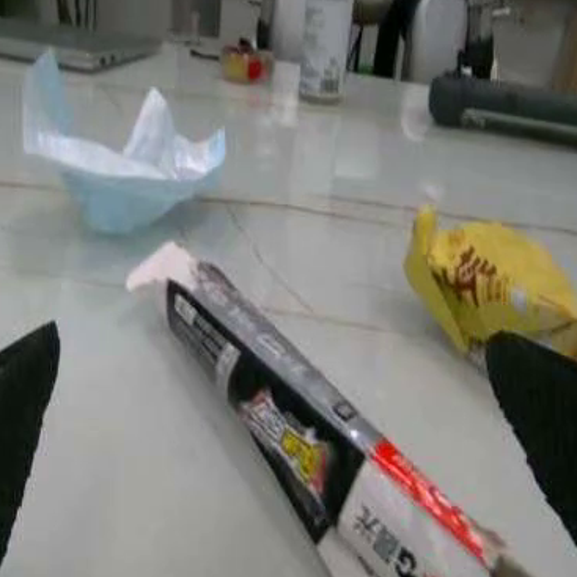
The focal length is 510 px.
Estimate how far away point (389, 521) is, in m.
0.150
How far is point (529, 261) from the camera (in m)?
0.239
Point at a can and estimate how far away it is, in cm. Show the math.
Pixel: (313, 87)
Edges: (305, 23), (349, 28)
Span in the image = sqrt((349 - 305)**2 + (28 - 23)**2) = 44 px
True span ~ 5.0 cm
Distance from the camera = focal length * true span / span in the image = 510 * 5.0 / 44 = 58.0 cm
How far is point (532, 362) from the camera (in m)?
0.105
